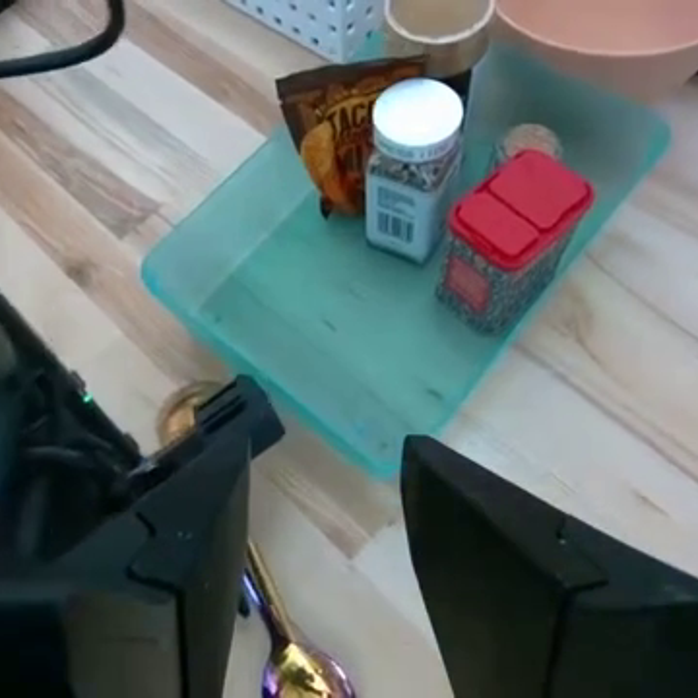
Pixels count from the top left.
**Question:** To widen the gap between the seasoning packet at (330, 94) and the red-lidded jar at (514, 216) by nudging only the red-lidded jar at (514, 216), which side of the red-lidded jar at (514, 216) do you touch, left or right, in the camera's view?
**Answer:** Left

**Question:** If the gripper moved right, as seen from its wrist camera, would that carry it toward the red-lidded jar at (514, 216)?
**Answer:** Yes

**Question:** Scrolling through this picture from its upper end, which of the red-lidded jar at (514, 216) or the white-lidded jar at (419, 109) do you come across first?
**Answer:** The white-lidded jar

